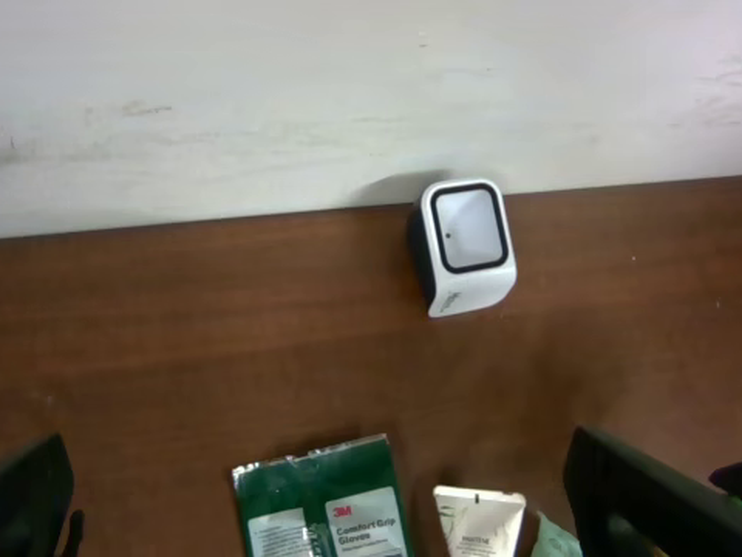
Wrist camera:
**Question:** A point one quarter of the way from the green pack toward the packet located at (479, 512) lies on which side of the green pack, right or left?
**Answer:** right

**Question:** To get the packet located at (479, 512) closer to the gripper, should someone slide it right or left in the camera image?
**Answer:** left

